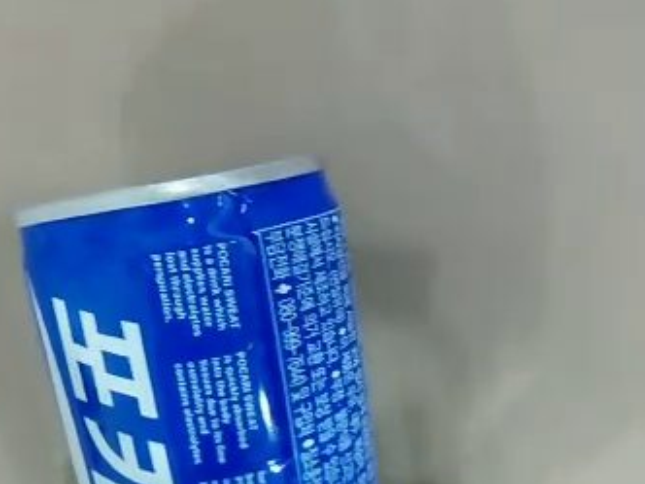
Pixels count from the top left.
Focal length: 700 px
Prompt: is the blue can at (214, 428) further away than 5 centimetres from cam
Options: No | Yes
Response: Yes

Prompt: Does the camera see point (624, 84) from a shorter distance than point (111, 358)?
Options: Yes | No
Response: No

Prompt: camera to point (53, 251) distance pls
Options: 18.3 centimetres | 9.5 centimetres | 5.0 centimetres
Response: 9.5 centimetres

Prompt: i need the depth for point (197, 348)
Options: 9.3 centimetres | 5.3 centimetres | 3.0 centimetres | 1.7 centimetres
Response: 9.3 centimetres

